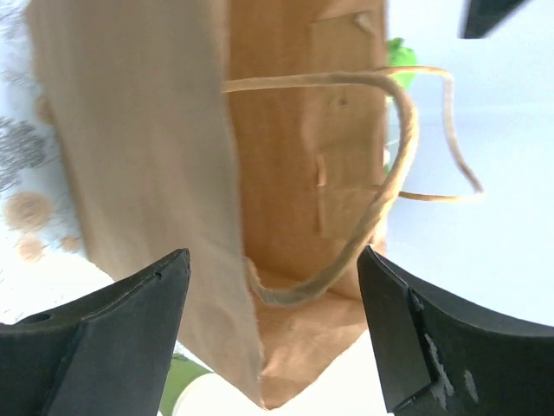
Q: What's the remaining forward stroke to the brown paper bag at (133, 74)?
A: about 100 mm
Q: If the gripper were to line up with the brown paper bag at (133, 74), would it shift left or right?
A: left
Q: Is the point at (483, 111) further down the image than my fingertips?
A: no
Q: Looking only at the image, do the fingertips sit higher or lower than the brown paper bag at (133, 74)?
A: lower
